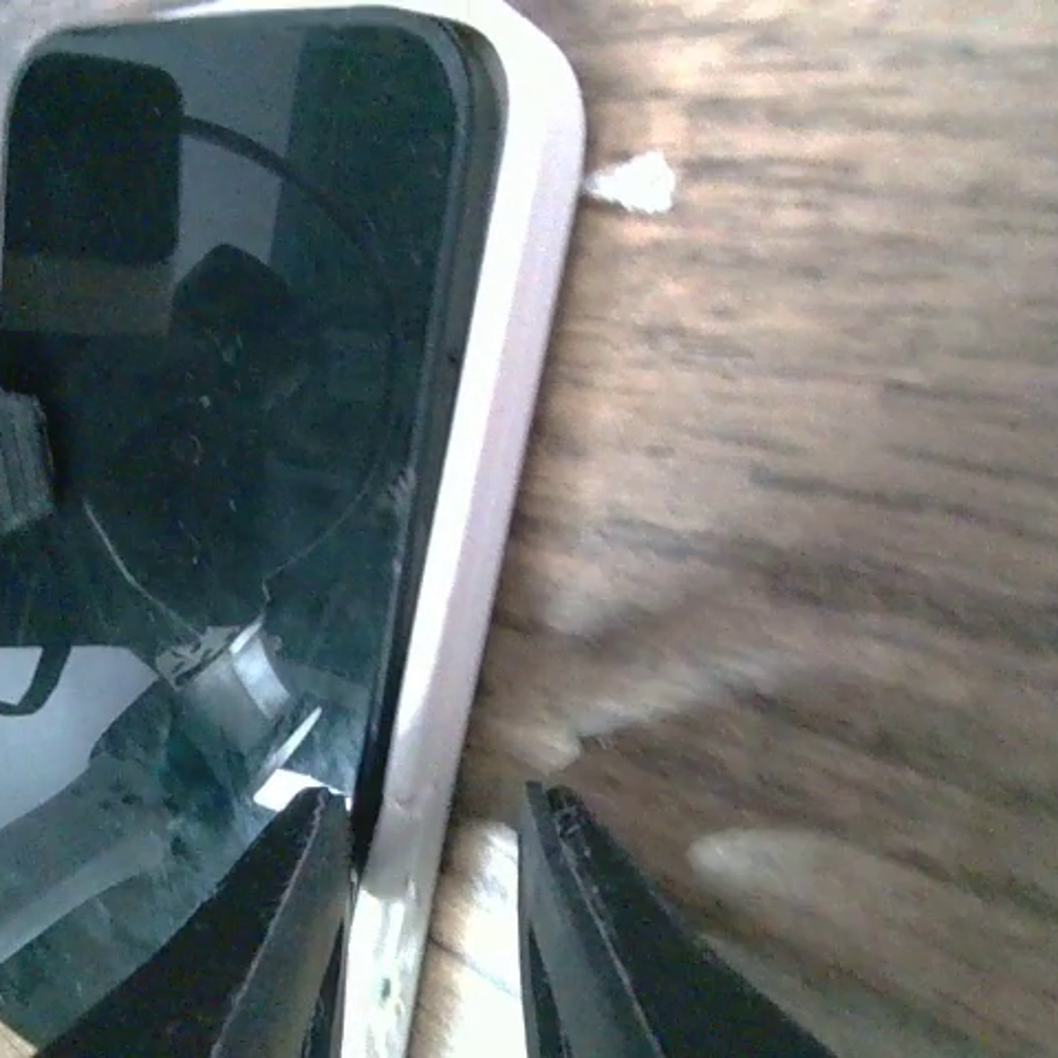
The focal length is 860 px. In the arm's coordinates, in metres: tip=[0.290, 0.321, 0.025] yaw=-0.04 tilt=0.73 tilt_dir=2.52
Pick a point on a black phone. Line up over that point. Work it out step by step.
Black phone: pixel (245, 197)
Spot straight below the gripper: (445, 833)
Error right in the image ≈ -0.020 m
Error up in the image ≈ 0.070 m
Image right, in the arm's axes = (cos(yaw), sin(yaw)) = (cos(-0.04), sin(-0.04)) = (0.999, -0.040)
Image up, in the arm's axes = (-sin(yaw), cos(yaw)) = (0.040, 0.999)
Move = error right × image right + error up × image up = -0.020 × (0.999, -0.040) + 0.070 × (0.040, 0.999) = (-0.017, 0.071) m
Goal = tip + move = (0.290, 0.321) + (-0.017, 0.071) = (0.273, 0.392) m
Distance to move = √((-0.017)² + 0.071²) = 0.073 m
Lined up to begin with (within 0.02 m)? 0.073 ≥ 0.02, so no
